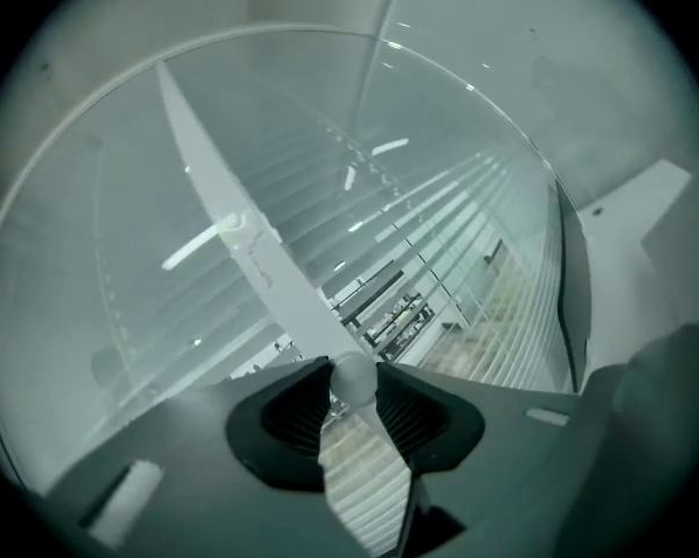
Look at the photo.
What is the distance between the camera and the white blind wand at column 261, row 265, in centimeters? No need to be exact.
12 cm
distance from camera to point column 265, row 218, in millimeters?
158 mm
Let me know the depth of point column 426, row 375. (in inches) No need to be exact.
3 in
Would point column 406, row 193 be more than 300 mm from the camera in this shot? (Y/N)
N
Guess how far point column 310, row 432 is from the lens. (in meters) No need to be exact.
0.07 m
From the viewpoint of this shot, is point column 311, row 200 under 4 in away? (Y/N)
N
